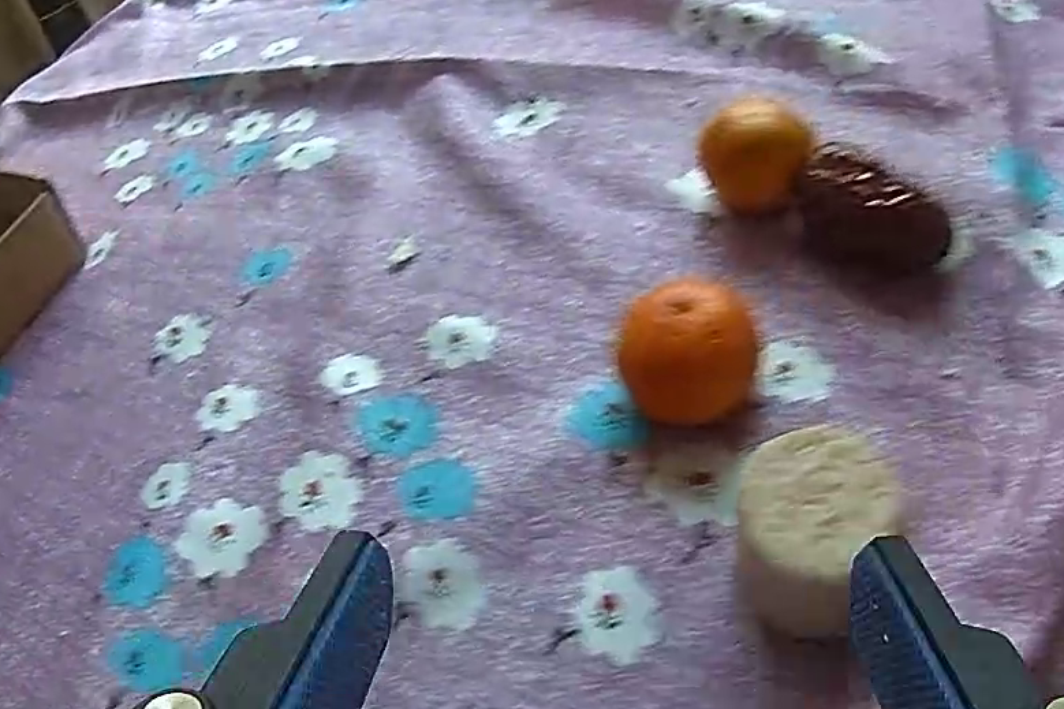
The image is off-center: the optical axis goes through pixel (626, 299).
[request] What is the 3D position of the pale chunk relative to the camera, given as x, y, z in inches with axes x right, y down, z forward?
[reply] (1.4, 1.4, 5.6)
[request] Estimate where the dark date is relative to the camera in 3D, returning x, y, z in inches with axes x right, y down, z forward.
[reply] (2.5, -1.1, 8.0)
